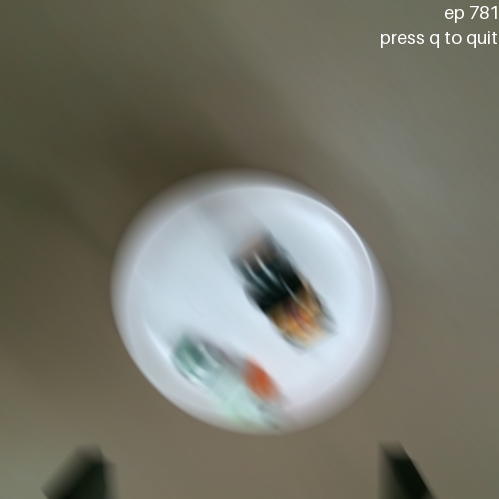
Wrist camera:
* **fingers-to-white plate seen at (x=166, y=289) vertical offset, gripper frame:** 1.6 inches up
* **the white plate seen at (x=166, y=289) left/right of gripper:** left
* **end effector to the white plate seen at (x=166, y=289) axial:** 7.0 inches
